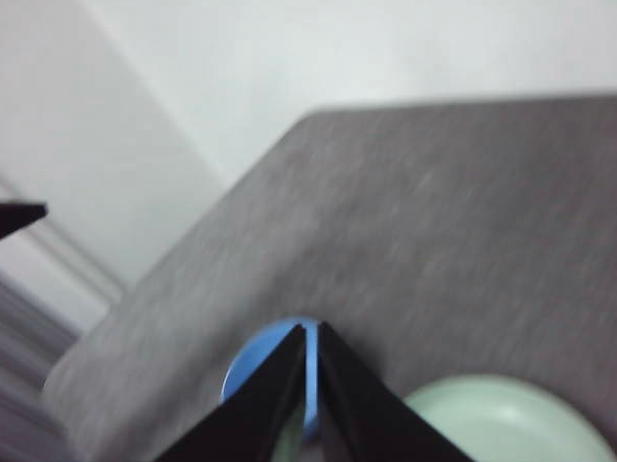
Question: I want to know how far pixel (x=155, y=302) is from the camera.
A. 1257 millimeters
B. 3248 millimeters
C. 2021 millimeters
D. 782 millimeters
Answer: D. 782 millimeters

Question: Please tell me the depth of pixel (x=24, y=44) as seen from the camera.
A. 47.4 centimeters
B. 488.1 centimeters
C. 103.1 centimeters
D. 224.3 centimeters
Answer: C. 103.1 centimeters

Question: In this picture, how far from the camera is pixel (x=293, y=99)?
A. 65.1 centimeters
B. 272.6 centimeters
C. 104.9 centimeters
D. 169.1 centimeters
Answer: C. 104.9 centimeters

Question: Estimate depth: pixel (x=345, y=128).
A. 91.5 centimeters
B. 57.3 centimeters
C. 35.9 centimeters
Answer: A. 91.5 centimeters

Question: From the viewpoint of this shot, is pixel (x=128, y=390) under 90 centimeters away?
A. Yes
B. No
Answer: A. Yes

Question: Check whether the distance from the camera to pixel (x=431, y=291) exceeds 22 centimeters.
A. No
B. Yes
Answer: B. Yes

